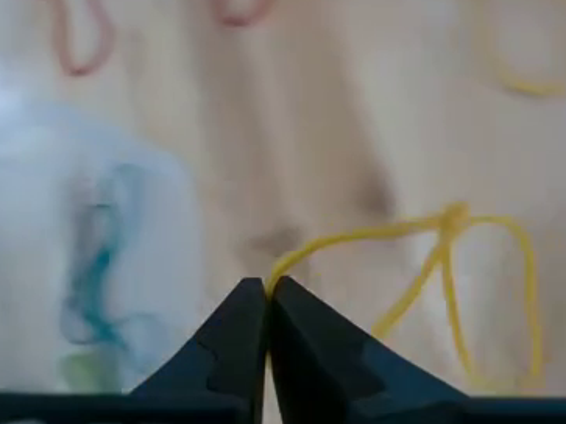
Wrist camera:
dist the spot at x=474, y=134 to the spot at x=398, y=295? [m] 0.069 metres
dist the spot at x=17, y=222 to the spot at x=142, y=378? [m] 0.164 metres
dist the spot at x=276, y=245 to the spot at x=58, y=304? [m] 0.170 metres
What's the range from the camera to the spot at x=474, y=134? [m] 0.203 metres
Which is nearer in depth, the spot at x=58, y=304 or the spot at x=142, y=378? The spot at x=142, y=378
Can you tell me whether the spot at x=426, y=410 or the spot at x=276, y=245 is closer to the camera? The spot at x=426, y=410
